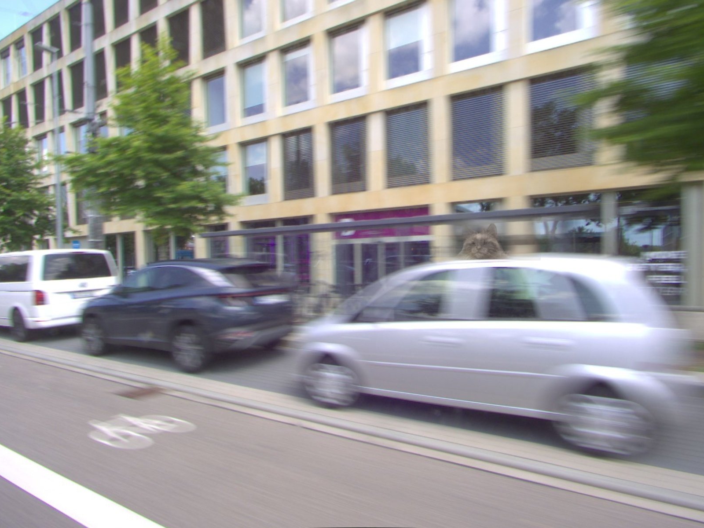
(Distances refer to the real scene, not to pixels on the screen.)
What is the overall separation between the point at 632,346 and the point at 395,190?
1386 cm

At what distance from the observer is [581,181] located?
13.2 meters

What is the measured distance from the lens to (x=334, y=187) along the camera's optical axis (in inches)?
735

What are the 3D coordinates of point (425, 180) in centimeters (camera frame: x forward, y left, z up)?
(1642, -280, 306)

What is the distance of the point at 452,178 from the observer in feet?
51.9

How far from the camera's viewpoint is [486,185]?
14813 millimetres

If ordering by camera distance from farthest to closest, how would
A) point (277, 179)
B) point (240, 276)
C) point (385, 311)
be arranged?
point (277, 179)
point (240, 276)
point (385, 311)

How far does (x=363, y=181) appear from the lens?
1792 centimetres

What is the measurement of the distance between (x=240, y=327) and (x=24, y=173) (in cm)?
2052

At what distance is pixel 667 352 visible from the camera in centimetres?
318

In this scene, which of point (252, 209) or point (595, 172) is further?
point (252, 209)

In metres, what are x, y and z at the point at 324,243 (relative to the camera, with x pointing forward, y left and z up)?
(18.69, 1.20, 0.83)

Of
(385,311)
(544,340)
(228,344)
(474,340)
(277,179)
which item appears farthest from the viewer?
(277,179)

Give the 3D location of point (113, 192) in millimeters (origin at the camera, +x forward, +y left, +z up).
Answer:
(13983, 7575, 2200)

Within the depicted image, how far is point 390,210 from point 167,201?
8.09 m

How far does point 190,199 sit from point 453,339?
12.0m

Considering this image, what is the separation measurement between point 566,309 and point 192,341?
201 inches

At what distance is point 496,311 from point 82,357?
7.33m

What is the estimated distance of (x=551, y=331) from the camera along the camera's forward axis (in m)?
3.57

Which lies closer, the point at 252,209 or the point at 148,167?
the point at 148,167

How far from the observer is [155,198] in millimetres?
14066

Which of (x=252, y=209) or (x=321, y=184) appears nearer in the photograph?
(x=321, y=184)

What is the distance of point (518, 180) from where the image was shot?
1423 cm
